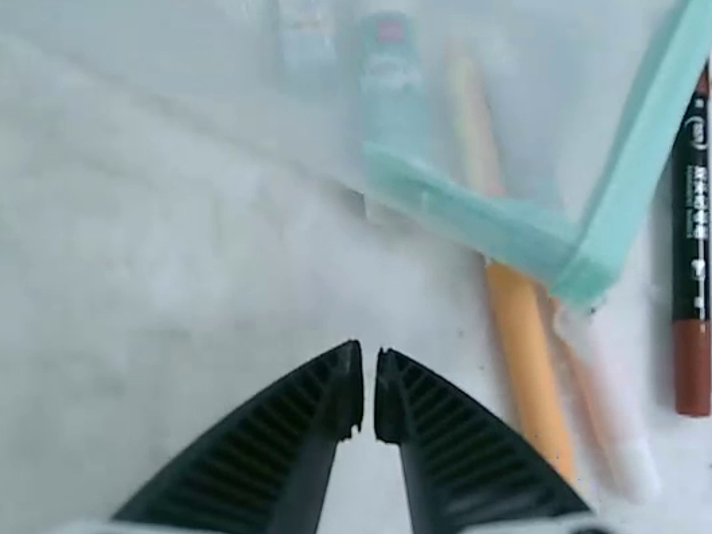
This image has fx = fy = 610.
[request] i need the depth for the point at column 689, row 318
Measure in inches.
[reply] 7.0
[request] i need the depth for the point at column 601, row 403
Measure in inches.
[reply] 6.7
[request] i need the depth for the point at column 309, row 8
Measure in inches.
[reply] 8.1
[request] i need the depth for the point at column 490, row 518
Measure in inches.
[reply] 3.2
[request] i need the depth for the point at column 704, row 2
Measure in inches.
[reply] 8.4
